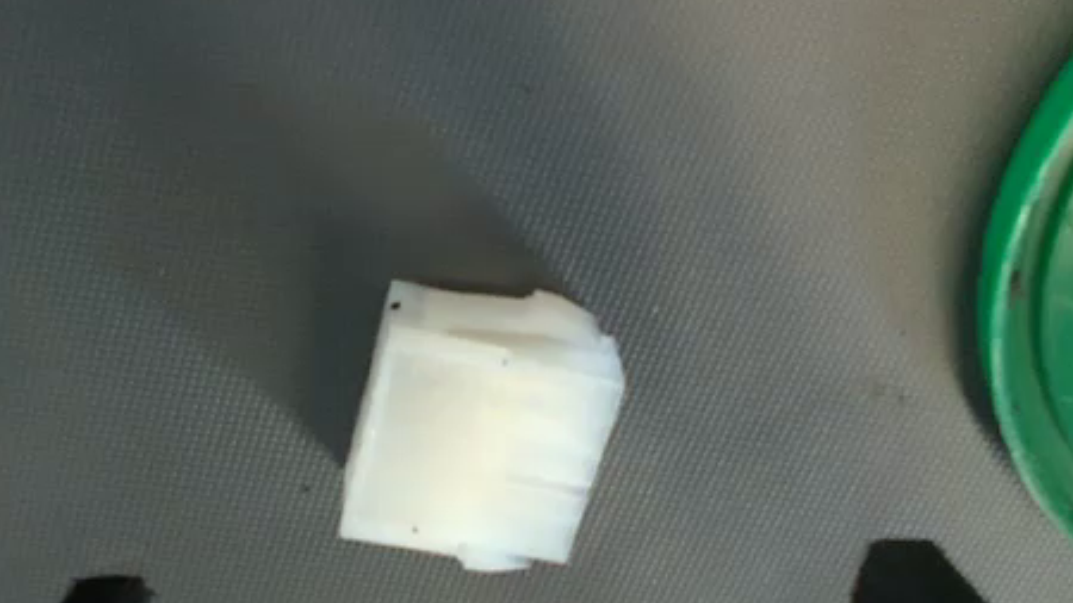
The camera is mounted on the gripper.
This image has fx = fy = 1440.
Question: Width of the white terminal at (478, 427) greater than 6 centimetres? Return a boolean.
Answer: false

